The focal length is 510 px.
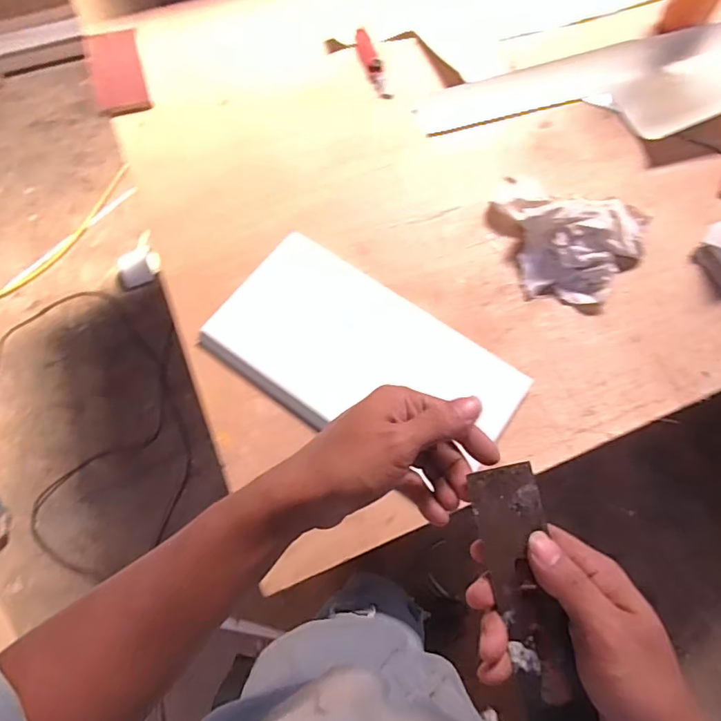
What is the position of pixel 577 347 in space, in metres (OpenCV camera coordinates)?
(0.289, -0.017, 0.680)

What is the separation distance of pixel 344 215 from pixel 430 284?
189 mm

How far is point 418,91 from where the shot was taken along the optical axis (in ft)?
2.857

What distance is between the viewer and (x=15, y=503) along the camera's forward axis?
135.6 cm

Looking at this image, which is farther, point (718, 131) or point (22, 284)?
point (22, 284)

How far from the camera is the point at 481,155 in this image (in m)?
0.819

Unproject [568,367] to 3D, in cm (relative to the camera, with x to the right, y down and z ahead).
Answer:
(27.4, 1.0, 67.3)

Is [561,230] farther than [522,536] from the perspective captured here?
Yes

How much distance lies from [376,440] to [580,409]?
43.5 centimetres

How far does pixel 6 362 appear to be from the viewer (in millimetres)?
1533

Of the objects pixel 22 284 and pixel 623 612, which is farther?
pixel 22 284

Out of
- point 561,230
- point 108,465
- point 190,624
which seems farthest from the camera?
point 108,465

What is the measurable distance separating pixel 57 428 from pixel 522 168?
1.420 m

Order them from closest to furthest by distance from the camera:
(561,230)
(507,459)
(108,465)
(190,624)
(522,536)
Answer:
(190,624), (522,536), (507,459), (561,230), (108,465)

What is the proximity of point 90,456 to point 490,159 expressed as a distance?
1313 millimetres

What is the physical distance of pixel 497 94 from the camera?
2.828ft

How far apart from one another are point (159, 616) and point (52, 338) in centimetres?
154.1

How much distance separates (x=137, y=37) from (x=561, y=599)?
1063 millimetres

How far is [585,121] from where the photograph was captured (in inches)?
33.38

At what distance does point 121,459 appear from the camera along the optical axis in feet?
4.753

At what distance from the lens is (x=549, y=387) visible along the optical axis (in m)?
0.660

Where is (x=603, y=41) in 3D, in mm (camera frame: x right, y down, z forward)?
(444, -585, 934)

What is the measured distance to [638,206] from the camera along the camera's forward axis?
0.756 meters
